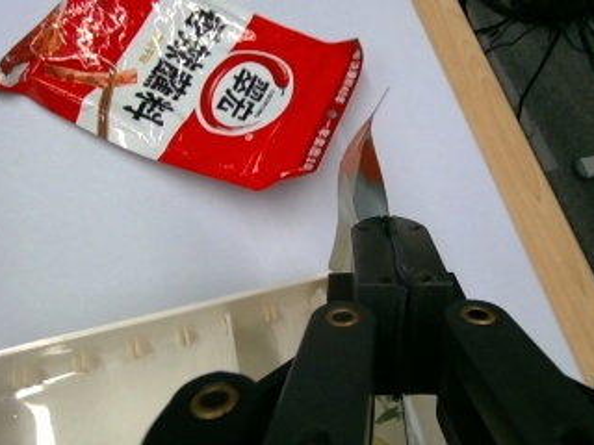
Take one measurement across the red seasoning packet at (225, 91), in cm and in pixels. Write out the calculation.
True span ~ 20.5 cm
Edges: (29, 34), (337, 124)
Apparent span = sqrt((337 - 29)**2 + (124 - 34)**2) = 321 px
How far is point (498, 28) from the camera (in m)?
1.453
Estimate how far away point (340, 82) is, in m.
0.310
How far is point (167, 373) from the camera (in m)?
0.227
